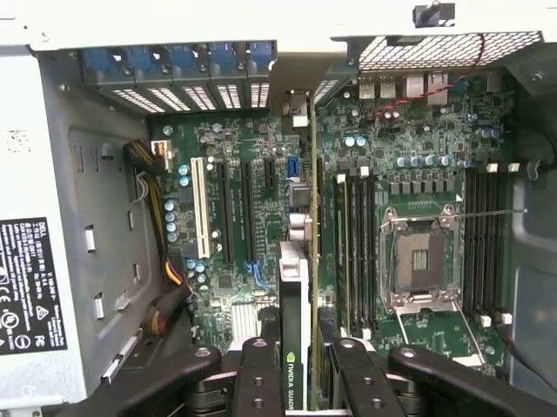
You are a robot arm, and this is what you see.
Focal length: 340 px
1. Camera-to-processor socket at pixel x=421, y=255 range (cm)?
About 32.1 cm.
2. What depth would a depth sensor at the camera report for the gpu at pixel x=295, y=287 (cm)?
About 13.0 cm.
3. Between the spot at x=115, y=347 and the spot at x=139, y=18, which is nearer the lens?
The spot at x=139, y=18.
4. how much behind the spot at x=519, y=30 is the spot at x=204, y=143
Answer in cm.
About 14.0 cm.
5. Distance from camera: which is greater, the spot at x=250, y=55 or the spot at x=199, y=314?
The spot at x=199, y=314.
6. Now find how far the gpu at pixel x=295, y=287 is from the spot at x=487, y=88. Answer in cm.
About 26.4 cm.
